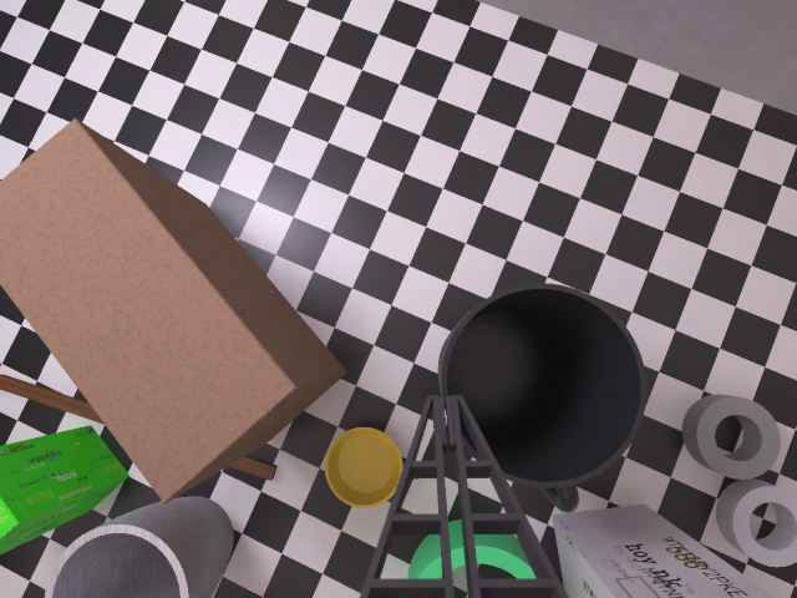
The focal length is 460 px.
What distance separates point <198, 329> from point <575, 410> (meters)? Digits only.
0.23

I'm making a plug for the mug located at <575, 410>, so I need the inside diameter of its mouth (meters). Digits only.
0.09

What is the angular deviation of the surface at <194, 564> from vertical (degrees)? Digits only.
2

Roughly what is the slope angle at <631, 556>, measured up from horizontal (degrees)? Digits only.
90

